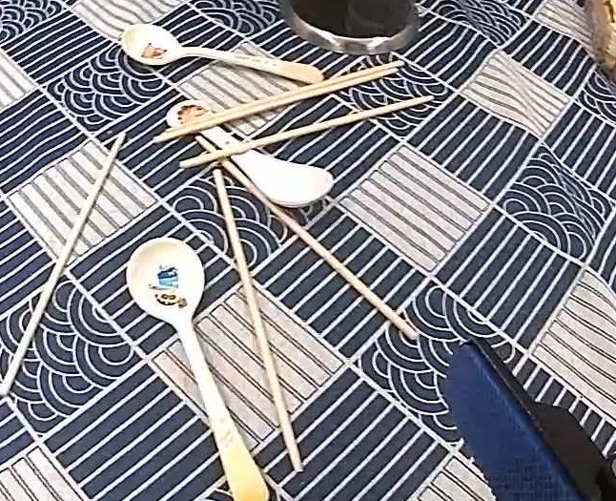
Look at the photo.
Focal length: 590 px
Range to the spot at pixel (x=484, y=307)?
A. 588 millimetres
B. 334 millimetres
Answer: B
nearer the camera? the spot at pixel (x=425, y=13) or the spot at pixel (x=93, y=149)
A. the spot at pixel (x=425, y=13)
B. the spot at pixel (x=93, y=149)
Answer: B
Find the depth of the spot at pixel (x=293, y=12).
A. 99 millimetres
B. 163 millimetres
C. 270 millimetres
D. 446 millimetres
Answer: D
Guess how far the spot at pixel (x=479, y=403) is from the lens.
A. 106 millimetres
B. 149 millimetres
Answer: A
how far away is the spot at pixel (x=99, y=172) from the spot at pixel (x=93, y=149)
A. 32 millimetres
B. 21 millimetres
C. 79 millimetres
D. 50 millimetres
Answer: B
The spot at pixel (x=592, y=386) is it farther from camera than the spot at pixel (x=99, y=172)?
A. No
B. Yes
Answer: A
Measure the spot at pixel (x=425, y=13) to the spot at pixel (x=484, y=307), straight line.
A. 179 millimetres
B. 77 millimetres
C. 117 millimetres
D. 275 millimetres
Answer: D
